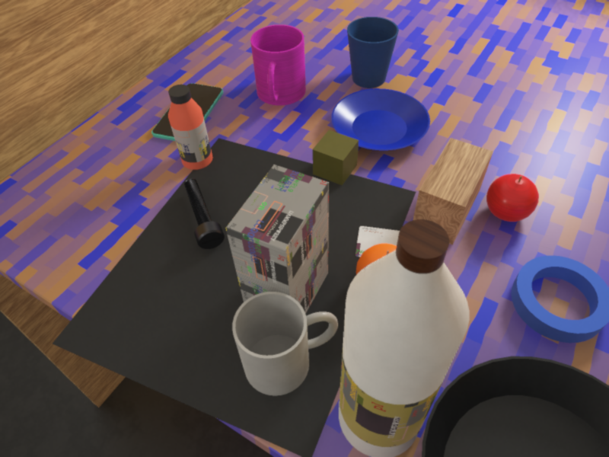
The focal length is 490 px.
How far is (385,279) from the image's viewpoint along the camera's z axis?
318 mm

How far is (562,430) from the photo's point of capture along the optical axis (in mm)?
515

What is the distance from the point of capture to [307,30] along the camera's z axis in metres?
1.055

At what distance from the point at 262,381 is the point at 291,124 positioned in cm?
47.7

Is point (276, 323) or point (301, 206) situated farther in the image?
point (276, 323)

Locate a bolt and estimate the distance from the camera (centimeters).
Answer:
(206, 228), 65.9 centimeters

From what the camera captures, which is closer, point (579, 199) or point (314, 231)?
point (314, 231)

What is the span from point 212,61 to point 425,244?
0.820 metres

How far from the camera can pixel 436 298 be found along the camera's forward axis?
12.24 inches

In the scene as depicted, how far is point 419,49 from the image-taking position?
994mm

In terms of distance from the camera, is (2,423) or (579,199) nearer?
(579,199)

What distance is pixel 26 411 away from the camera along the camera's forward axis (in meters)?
1.377

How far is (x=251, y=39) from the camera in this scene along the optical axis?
0.838 meters

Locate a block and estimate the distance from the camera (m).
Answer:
(335, 157), 0.720 m

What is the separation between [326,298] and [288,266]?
152 millimetres

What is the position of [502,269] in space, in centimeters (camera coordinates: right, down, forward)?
(26.2, 5.4, 65.0)

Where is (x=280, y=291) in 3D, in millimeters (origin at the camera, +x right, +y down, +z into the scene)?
(-26, 68, 529)

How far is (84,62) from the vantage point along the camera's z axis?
2.970ft

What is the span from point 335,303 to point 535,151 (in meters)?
0.434

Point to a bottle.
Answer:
[399,340]
